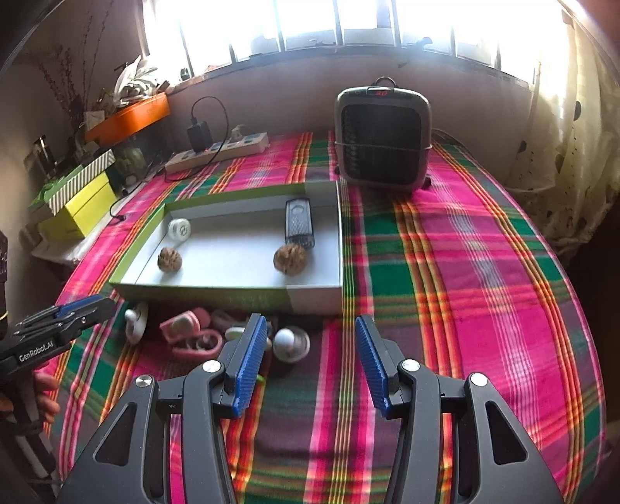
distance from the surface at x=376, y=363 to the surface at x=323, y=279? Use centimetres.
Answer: Straight line: 12.6 cm.
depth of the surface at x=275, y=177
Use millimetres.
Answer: Close to 356 mm.
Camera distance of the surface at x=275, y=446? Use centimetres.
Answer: Roughly 11.6 cm.
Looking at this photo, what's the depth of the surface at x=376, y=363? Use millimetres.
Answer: Maybe 80 mm.
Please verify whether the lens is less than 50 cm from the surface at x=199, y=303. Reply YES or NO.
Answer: YES
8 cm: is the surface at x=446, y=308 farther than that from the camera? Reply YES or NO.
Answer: YES
